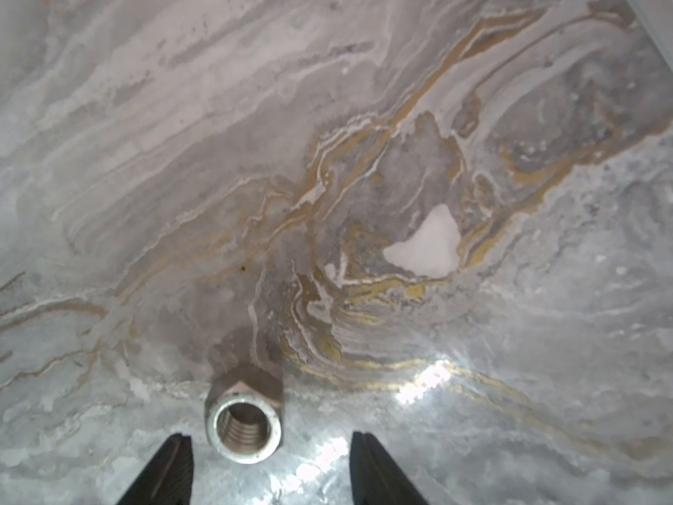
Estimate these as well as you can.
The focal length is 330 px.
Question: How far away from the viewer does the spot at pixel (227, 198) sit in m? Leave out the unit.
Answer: 0.098

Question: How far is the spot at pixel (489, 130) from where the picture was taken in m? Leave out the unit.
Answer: 0.103

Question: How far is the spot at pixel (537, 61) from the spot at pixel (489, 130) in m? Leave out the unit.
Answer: 0.019

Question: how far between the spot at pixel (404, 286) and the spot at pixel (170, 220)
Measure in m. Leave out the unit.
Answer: 0.075

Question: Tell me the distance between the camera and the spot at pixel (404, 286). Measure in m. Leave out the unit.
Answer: 0.108

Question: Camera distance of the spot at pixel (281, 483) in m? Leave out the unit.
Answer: 0.115

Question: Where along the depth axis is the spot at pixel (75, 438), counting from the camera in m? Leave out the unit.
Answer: 0.105

